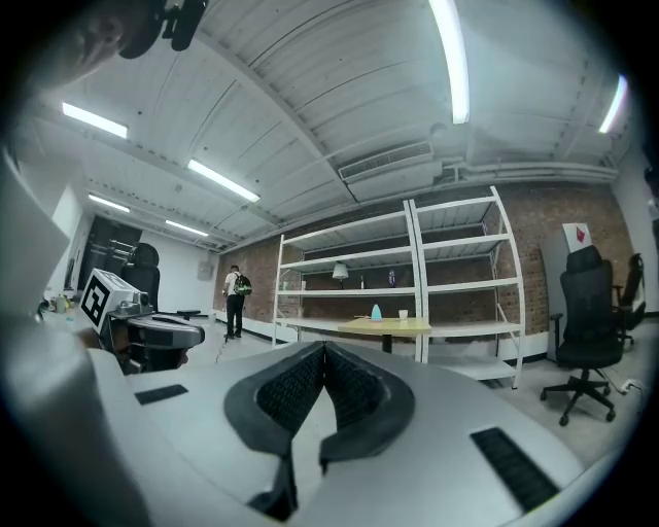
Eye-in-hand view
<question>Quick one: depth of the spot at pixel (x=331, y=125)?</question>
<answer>1.5 m.</answer>
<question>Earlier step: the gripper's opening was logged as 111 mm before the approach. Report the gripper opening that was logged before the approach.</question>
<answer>The gripper opening was logged as 111 mm.</answer>
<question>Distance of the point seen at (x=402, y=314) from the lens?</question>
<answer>1.1 m.</answer>
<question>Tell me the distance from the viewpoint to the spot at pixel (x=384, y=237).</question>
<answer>2.2 m.</answer>
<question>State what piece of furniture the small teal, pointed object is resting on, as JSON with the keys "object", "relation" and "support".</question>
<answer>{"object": "small teal pointed object", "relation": "on", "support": "table"}</answer>
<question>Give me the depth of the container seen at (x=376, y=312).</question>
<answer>1.2 m.</answer>
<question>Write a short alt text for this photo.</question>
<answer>A fisheye view past a gripper's dark jaws shows a room with white shelving, a brick wall, office chairs and a person standing in the background.</answer>
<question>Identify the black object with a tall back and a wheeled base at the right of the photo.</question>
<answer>It is a black office chair.</answer>
